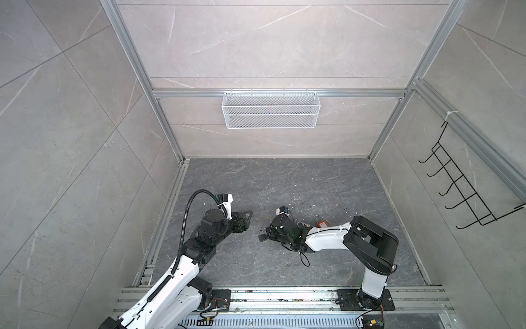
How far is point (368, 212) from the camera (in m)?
1.00
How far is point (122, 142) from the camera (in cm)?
77.2
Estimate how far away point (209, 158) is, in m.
1.24
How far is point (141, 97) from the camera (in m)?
0.89
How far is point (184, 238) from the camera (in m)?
0.55
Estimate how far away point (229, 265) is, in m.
0.83
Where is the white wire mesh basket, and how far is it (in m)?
(242, 113), 1.023 m
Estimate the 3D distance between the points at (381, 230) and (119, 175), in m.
0.90
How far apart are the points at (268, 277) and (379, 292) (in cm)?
39.7
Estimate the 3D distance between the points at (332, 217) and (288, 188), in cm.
27.0
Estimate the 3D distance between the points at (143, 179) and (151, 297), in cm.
60.1
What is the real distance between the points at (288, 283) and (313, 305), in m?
0.12
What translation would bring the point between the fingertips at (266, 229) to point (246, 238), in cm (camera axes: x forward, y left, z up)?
-0.9, 9.3, -3.9
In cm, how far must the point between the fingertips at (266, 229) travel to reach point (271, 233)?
10.6
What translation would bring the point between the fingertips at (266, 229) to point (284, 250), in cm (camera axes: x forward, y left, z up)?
-3.9, -7.8, -8.1
